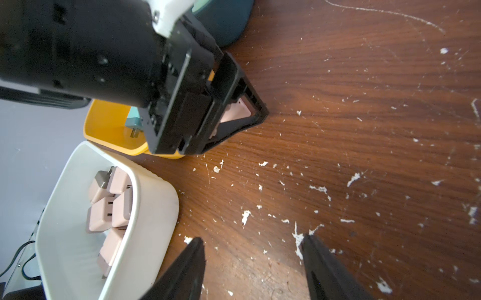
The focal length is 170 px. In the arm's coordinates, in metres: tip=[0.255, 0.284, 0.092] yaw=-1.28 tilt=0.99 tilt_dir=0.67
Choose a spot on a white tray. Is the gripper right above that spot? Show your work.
White tray: pixel (155, 208)
Spot straight below the gripper: (288, 242)
Gap right in the image ≈ -0.134 m
Gap up in the image ≈ 0.030 m
Image right, in the arm's axes = (cos(yaw), sin(yaw)) = (cos(-1.28), sin(-1.28)) = (0.287, -0.958)
Image up, in the arm's axes = (-sin(yaw), cos(yaw)) = (0.958, 0.287)
Move = gap right × image right + gap up × image up = -0.134 × (0.287, -0.958) + 0.030 × (0.958, 0.287) = (-0.010, 0.137) m
Target = tip + move = (0.255, 0.284) + (-0.010, 0.137) = (0.245, 0.421) m
Length of the move = √((-0.010)² + 0.137²) = 0.137 m
Lined up (within 0.02 m)? 0.137 ≥ 0.02, so no
